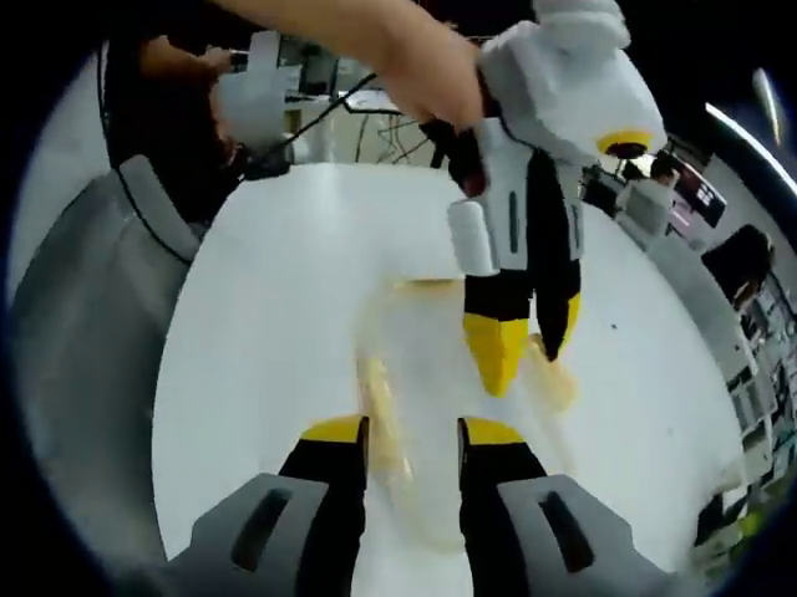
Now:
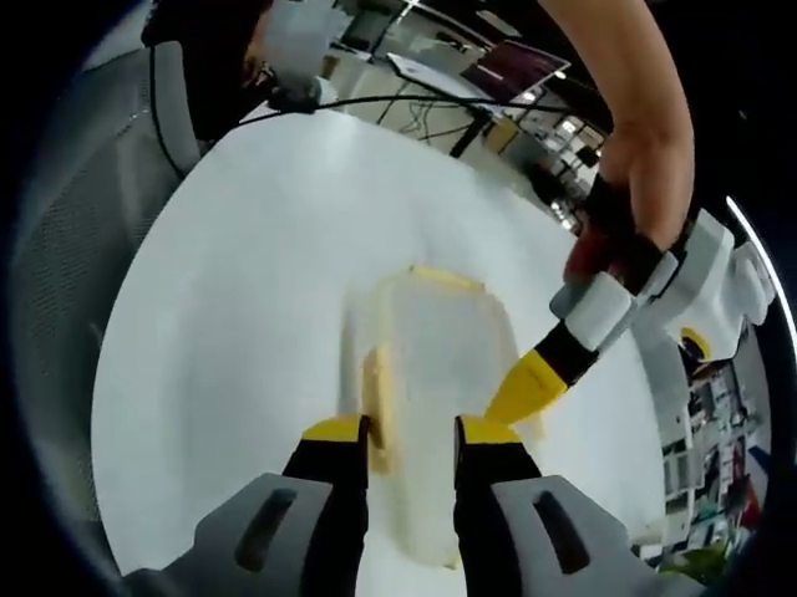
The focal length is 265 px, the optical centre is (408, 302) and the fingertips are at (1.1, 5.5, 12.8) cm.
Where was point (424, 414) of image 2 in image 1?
[427, 415]
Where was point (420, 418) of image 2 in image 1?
[425, 420]
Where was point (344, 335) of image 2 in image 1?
[358, 363]
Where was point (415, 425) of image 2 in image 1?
[422, 427]
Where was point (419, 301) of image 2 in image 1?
[410, 312]
